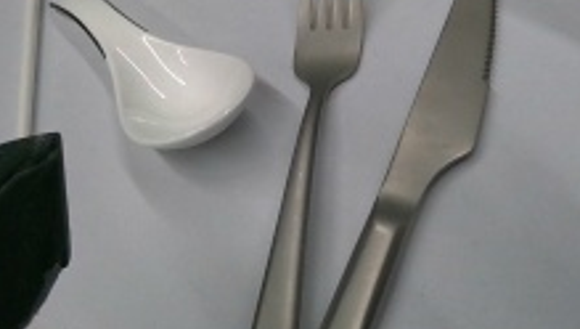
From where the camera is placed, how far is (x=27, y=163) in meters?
0.075

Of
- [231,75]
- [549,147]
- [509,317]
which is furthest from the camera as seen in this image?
[231,75]

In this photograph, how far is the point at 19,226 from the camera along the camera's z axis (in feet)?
0.239

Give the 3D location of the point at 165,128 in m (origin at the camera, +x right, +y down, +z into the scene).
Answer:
(-0.038, -0.011, 0.174)

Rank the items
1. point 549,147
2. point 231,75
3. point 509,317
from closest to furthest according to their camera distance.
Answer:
point 509,317 → point 549,147 → point 231,75

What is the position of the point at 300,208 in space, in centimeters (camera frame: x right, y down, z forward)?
(0.3, 1.2, 16.1)

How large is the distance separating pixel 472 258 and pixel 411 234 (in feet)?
0.053

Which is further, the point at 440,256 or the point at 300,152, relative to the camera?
the point at 300,152

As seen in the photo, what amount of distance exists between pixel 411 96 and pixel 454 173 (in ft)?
0.101

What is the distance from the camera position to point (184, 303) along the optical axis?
0.510 feet

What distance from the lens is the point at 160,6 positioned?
0.233m

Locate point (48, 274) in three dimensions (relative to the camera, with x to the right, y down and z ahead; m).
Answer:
(-0.033, 0.015, 0.081)

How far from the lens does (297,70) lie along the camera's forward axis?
0.194 m

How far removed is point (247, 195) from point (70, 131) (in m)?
0.074

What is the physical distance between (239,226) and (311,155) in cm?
2.9

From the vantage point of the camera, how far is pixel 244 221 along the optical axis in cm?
16.6

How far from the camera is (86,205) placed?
0.181 m

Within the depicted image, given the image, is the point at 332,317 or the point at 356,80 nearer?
the point at 332,317

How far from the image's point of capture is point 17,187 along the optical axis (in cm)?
7.2

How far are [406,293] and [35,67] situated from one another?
168 millimetres

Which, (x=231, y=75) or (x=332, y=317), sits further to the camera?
(x=231, y=75)

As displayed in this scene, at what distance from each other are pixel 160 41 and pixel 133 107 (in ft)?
0.099

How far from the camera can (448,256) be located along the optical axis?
14.9 centimetres
